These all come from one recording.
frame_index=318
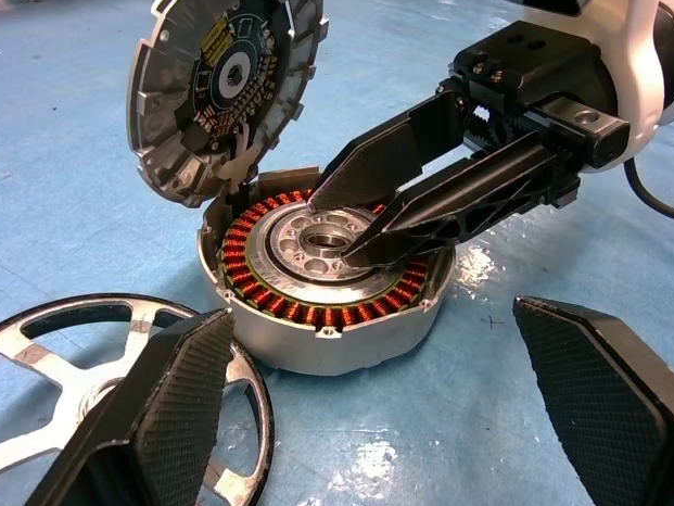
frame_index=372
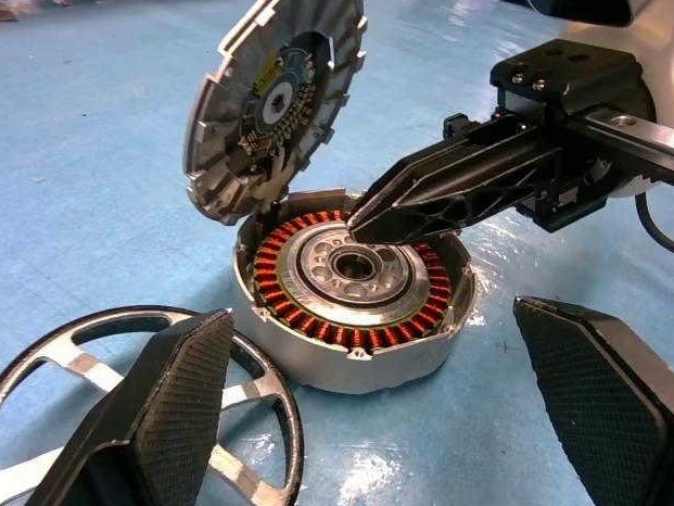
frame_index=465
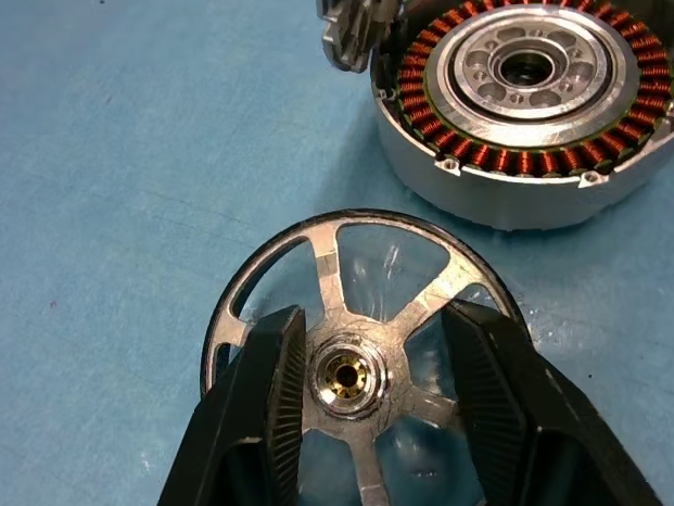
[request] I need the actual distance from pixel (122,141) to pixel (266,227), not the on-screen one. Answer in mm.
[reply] 84
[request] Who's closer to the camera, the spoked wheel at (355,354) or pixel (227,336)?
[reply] spoked wheel at (355,354)
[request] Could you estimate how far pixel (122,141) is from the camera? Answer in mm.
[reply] 181
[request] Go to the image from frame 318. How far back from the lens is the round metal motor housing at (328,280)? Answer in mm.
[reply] 147
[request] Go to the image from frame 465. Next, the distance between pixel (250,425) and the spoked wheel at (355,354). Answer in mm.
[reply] 41
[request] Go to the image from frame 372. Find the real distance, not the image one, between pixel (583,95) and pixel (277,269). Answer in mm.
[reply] 121
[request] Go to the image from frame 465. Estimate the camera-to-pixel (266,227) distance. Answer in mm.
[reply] 150
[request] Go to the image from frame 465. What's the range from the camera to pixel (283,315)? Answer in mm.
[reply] 98
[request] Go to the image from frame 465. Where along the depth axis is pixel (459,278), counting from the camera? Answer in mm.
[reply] 113
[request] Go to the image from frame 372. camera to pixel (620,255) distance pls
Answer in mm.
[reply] 253
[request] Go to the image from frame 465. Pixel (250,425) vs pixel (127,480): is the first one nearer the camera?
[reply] yes
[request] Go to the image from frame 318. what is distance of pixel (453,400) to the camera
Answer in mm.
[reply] 150
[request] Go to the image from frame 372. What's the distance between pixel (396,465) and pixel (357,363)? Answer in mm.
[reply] 40
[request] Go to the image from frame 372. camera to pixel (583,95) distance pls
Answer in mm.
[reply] 139
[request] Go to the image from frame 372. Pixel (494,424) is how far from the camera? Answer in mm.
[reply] 156
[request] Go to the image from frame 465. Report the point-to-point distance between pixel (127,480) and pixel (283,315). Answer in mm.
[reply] 75
